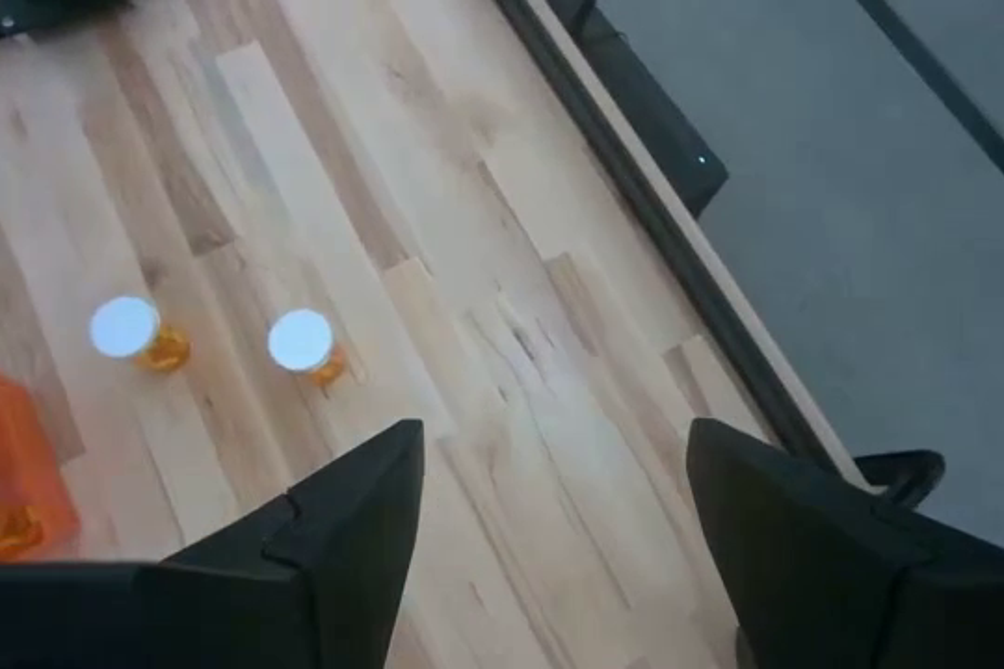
* **the round white cap seen at x=302, y=331 distance to camera (millimetres):** 430
* **the round white cap seen at x=302, y=331 width estimate (millimetres):** 46
